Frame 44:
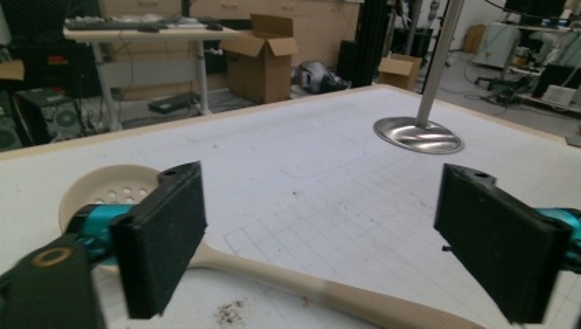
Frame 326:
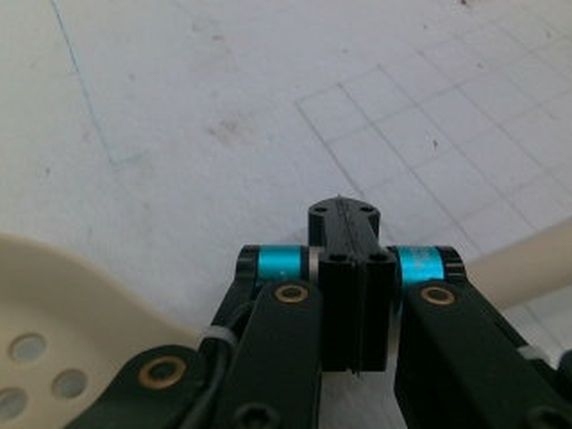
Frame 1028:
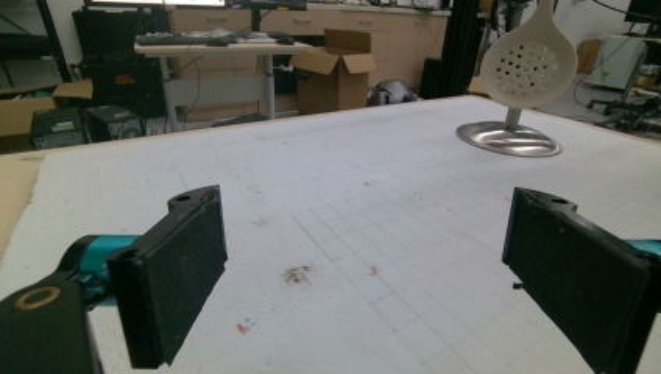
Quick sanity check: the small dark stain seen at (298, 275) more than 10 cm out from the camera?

Yes.

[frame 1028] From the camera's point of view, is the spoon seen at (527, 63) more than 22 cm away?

Yes.

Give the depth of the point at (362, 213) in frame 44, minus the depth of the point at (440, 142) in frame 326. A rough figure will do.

18 cm.

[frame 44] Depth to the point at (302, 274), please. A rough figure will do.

23 cm.

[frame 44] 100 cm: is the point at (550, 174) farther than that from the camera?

No.

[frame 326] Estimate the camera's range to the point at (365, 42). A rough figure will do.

17 cm.

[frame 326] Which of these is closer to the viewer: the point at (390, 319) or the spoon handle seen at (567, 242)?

The point at (390, 319).

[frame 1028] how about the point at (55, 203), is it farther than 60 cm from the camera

No.

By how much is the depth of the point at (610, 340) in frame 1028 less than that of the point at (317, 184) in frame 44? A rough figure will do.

30 cm.

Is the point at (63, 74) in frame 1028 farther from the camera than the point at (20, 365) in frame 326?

Yes.

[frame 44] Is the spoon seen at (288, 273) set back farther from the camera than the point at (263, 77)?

No.

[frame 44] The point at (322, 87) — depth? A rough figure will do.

263 cm.

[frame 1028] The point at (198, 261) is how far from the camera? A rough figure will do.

8 cm.

